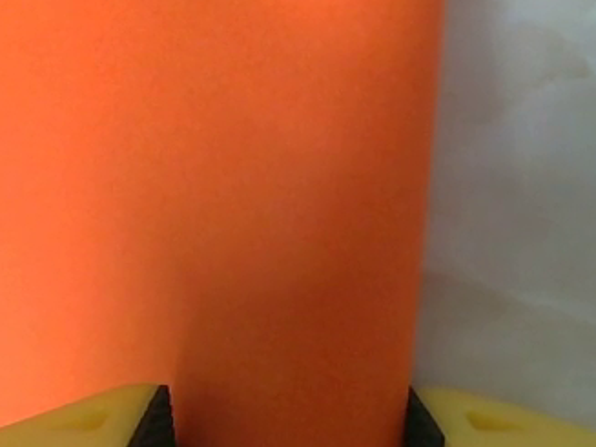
**Question:** With depth held fixed, what translation aligns the gripper with the flat paper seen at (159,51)?
A: left: 18 mm and up: 41 mm
B: left: 18 mm and down: 41 mm
**Answer:** A

**Question:** Along the direction of approach, how far does the flat paper lie ahead of the tips?
A: 26 mm
B: 95 mm
C: 181 mm
D: 50 mm
**Answer:** A

